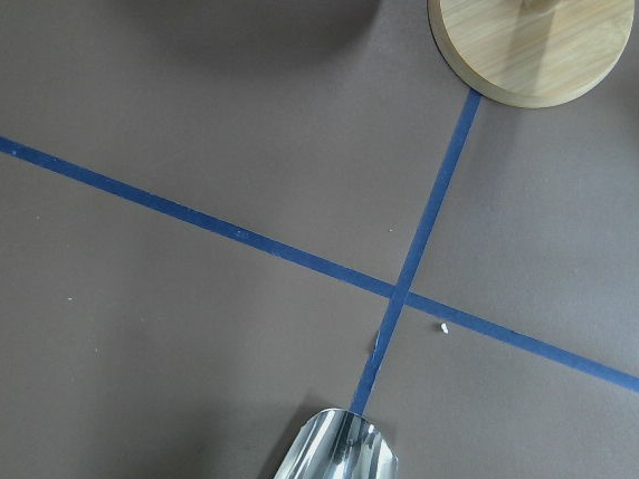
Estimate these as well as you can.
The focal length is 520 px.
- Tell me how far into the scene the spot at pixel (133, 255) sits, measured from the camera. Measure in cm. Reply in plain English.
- The spot at pixel (133, 255) sits 35.7 centimetres from the camera.
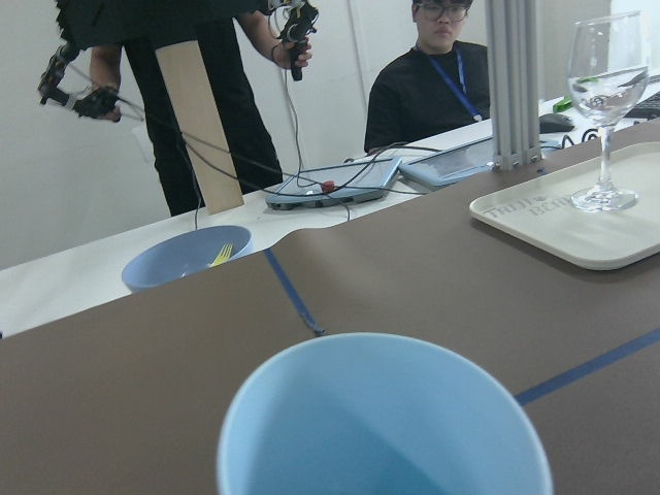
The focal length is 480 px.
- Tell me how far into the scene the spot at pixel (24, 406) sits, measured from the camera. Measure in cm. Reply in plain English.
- The spot at pixel (24, 406) sits 43.7 centimetres from the camera.
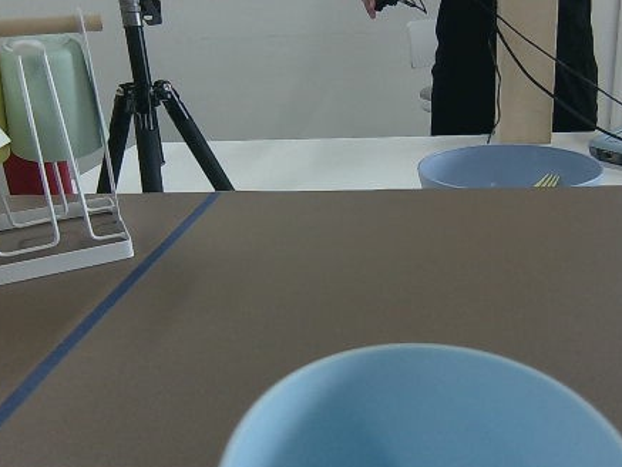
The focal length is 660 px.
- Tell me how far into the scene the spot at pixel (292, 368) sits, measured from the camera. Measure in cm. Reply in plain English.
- The spot at pixel (292, 368) sits 35.1 centimetres from the camera.
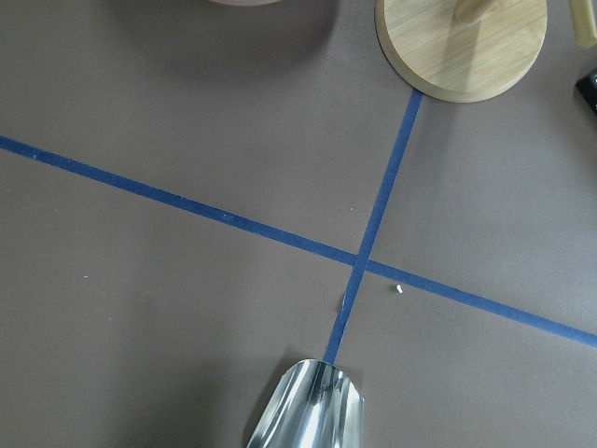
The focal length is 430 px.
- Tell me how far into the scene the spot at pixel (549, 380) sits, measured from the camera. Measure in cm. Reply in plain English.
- The spot at pixel (549, 380) sits 37.5 centimetres from the camera.
